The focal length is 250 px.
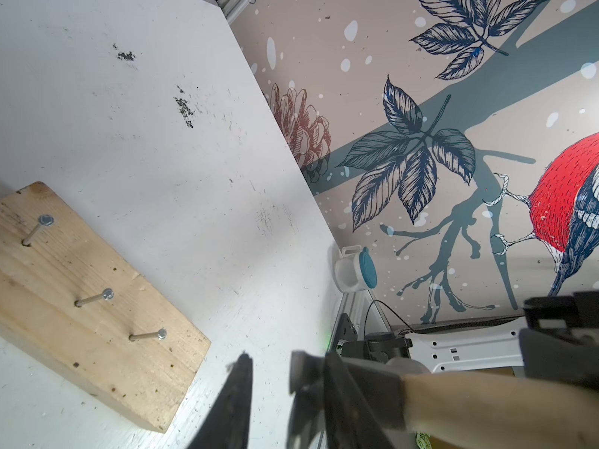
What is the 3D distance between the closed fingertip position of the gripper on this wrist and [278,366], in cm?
33.8

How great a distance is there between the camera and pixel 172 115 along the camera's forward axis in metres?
0.364

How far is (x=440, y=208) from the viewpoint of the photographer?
63.6 cm

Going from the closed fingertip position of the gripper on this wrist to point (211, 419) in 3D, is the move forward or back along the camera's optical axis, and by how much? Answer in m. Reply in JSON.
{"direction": "back", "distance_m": 0.032}

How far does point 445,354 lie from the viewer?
16.77 inches

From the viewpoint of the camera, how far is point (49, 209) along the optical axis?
18.5 cm

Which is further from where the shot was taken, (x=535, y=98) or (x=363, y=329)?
(x=363, y=329)

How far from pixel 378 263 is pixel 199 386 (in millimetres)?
604

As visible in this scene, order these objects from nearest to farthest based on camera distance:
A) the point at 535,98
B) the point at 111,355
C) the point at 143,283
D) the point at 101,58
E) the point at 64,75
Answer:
the point at 111,355 < the point at 143,283 < the point at 64,75 < the point at 101,58 < the point at 535,98

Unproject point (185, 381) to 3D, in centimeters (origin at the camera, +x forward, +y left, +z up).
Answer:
(23.2, 10.7, -13.7)

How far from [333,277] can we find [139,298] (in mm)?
483

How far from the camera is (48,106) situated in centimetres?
23.7

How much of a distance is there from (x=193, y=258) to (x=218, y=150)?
19.0cm

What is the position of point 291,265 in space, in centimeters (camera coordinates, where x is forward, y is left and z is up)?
(50.5, 1.7, -7.6)

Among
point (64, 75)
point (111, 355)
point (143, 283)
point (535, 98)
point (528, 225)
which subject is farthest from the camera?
point (528, 225)

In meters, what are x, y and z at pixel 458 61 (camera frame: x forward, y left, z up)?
(0.504, -0.309, 0.299)

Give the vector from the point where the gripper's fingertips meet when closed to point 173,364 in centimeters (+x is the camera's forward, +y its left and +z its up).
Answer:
(13.2, 11.1, -7.1)

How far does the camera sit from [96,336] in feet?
0.614

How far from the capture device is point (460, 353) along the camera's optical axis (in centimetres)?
42.0

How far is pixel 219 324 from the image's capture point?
0.327 meters

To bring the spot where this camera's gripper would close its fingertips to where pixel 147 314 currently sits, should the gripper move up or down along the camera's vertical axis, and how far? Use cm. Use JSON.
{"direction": "down", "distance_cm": 2.7}

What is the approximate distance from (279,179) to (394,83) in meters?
0.320

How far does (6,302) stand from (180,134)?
27.4 centimetres

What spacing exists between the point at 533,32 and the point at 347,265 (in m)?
0.534

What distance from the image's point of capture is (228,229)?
39.0 centimetres

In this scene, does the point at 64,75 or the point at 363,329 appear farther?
the point at 363,329

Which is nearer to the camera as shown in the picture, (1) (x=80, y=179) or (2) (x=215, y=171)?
(1) (x=80, y=179)
